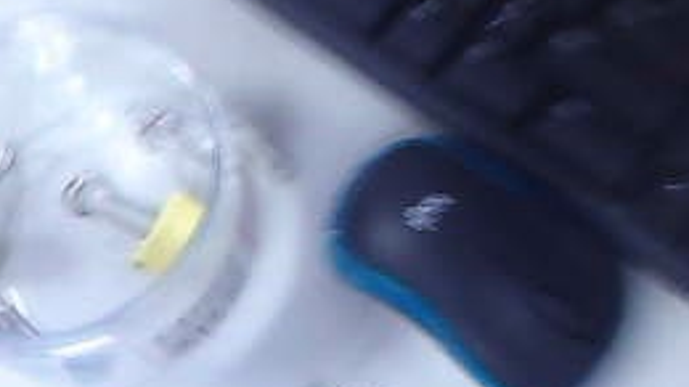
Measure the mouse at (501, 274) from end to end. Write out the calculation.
Physical span: about 8.9 cm
Opposite edges: (364, 167), (601, 353)
Apparent span = sqrt((601 - 364)^2 + (353 - 167)^2) = 301 px
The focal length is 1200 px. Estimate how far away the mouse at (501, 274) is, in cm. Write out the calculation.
Depth = focal length * physical span / apparent span = 1200 * 8.9 / 301 = 35.5 cm
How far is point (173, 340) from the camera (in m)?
0.38
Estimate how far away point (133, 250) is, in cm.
39.0
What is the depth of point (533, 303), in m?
0.35
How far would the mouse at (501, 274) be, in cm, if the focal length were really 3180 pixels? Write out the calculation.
Depth = focal length * physical span / apparent span = 3180 * 8.9 / 301 = 94.0 cm
